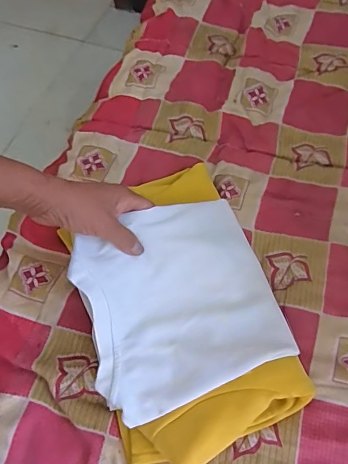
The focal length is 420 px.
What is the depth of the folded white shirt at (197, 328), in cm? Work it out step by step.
Edge pixels: (96, 391), (280, 307)
Physical size ≈ 21.8 cm
Apparent size = sqrt((280 - 96)^2 + (391 - 307)^2) = 202 px
Depth = focal length * physical size / apparent size = 420 * 21.8 / 202 = 45.3 cm
